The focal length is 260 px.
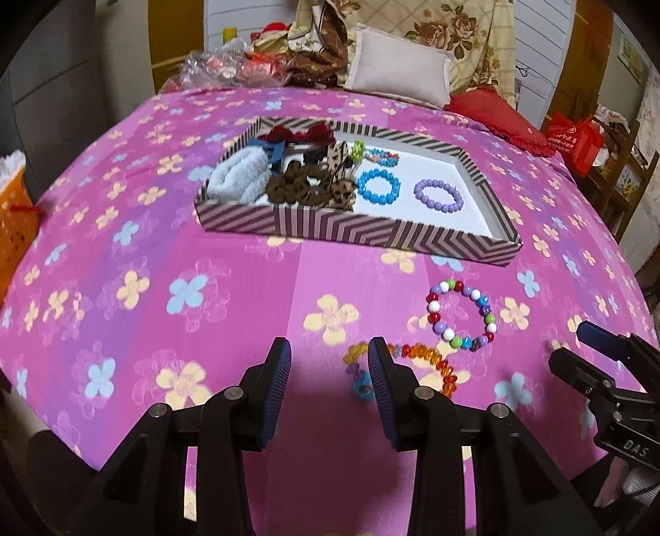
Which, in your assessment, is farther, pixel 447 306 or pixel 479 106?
pixel 479 106

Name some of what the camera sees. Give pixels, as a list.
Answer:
- whole orange bracelet (431, 361)
- orange basket (11, 231)

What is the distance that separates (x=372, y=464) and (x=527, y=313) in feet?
0.68

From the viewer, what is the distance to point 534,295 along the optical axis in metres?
0.22

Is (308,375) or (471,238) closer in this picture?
(308,375)

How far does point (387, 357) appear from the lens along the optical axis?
0.10m

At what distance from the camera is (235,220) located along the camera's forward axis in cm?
21.8

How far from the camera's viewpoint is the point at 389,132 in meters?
0.35

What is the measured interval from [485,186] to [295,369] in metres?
0.32

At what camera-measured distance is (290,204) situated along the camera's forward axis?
0.855 feet

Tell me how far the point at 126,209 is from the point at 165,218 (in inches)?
3.22

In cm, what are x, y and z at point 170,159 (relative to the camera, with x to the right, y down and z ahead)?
(-25.1, -17.3, 32.6)

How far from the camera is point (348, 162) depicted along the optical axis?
316 mm

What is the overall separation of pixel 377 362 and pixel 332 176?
21.3 centimetres

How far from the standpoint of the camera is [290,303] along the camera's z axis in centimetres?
19.4

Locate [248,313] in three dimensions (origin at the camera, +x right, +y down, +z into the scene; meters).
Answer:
(-0.061, 0.034, 0.185)

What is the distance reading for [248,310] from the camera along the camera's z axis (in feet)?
0.61

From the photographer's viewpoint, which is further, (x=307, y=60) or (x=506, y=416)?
(x=307, y=60)
